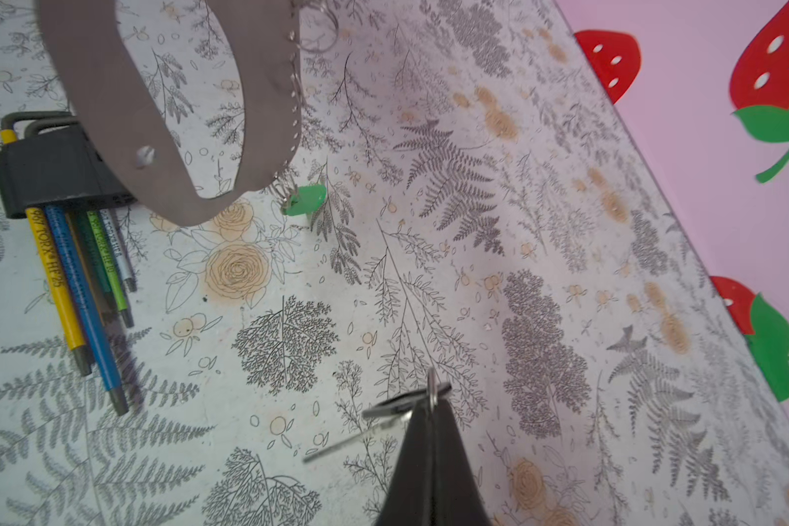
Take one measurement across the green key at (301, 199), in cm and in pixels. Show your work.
Physical span ≈ 3.3 cm
Endpoints: (285, 201), (326, 198)
Span in the image = sqrt((326 - 285)^2 + (201 - 198)^2) = 41 px
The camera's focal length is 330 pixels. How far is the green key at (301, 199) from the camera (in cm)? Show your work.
Distance = focal length * physical span / span in the image = 330 * 3.3 / 41 = 26.6 cm
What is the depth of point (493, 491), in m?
0.233
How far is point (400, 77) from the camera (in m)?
0.373
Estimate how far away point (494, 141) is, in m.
0.386
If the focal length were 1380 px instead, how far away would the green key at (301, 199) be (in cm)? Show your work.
Distance = focal length * physical span / span in the image = 1380 * 3.3 / 41 = 111.1 cm
